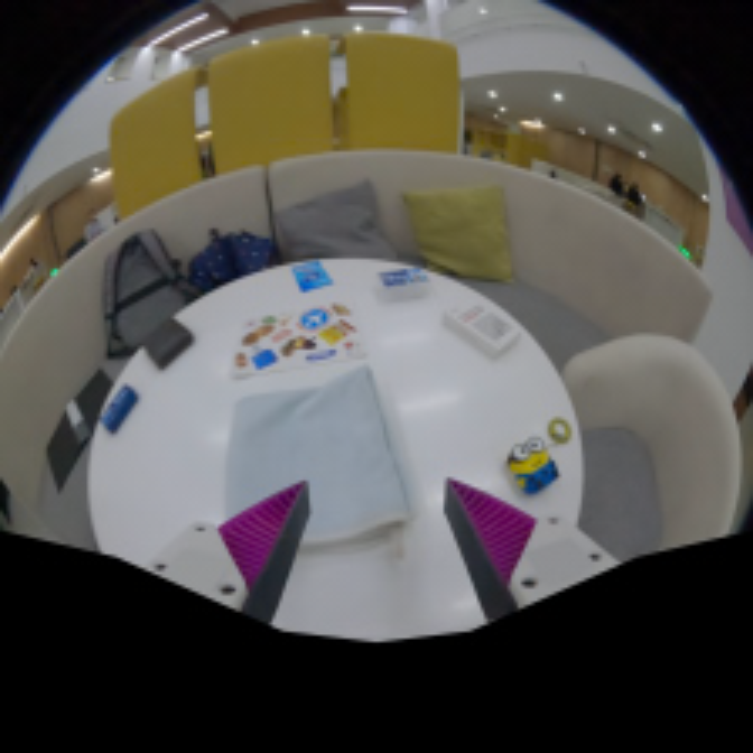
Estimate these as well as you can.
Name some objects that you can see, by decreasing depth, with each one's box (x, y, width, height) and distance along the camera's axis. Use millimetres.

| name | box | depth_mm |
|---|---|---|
| gray pillow | [276, 182, 121, 80] | 1022 |
| yellow green pillow | [403, 185, 108, 97] | 1019 |
| blue packet | [292, 262, 41, 30] | 614 |
| blue and white box | [380, 269, 50, 30] | 530 |
| colorful sticker sheet | [232, 303, 134, 73] | 483 |
| white box | [444, 303, 74, 53] | 457 |
| green tape roll | [548, 417, 23, 27] | 350 |
| light blue cloth | [229, 366, 181, 179] | 339 |
| yellow minion toy | [508, 437, 50, 57] | 290 |

